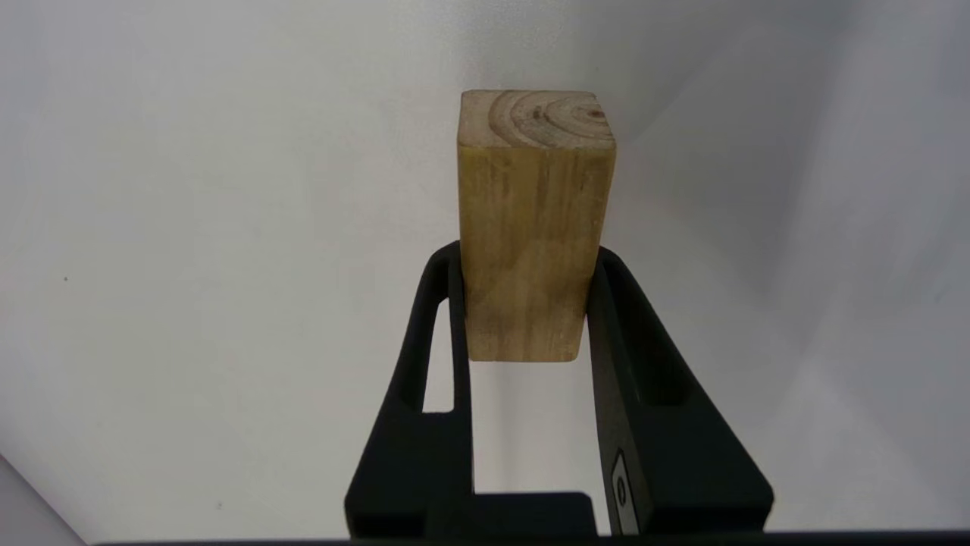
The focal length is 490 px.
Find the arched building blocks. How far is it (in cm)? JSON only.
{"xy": [534, 228], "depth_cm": 10.0}
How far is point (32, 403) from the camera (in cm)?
27.6
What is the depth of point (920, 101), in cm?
11.5
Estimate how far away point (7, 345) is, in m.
0.247
